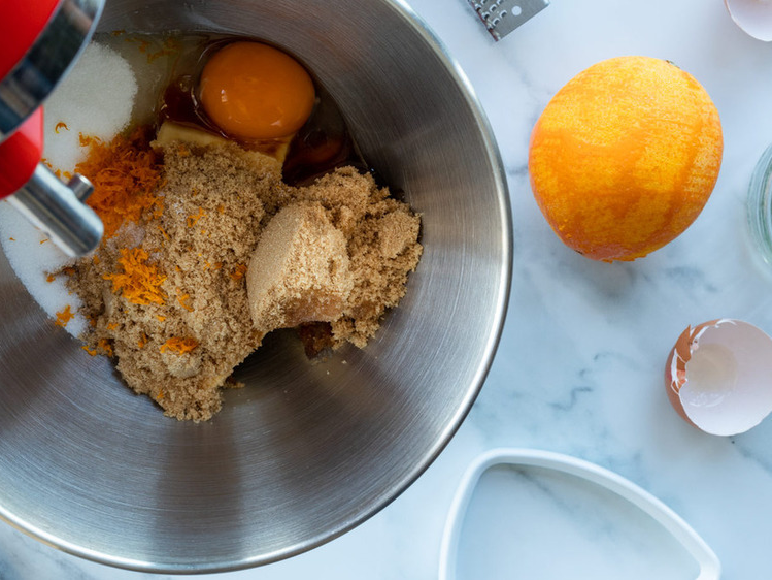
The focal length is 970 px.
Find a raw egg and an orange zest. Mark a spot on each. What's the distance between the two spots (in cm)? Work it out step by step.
Raw egg: at (256, 92), depth ≈ 36.0 cm
Orange zest: at (121, 178), depth ≈ 35.0 cm
Gap in the image plane ≈ 5.8 cm
Depth gap = 36.0 - 35.0 = 1.0 cm
Total distance = √(gap in the image plane² + depth gap²) = √(5.8² + 1.0²) = 5.9 cm
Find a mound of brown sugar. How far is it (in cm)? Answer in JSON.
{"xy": [207, 263], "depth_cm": 34.5}
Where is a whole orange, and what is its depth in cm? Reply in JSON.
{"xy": [626, 158], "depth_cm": 32.1}
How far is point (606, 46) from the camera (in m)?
0.372
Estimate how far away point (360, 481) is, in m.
0.341
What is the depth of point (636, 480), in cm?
39.0
